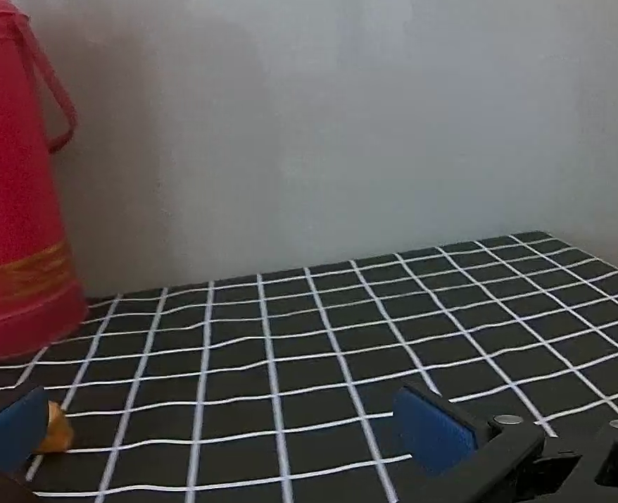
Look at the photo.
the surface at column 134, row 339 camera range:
40.0 centimetres.
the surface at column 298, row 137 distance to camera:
51.2 centimetres.
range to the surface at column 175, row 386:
32.7 centimetres.
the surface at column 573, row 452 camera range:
8.0 centimetres.
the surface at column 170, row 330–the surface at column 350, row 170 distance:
24.0 centimetres.
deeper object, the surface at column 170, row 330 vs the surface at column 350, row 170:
The surface at column 350, row 170.
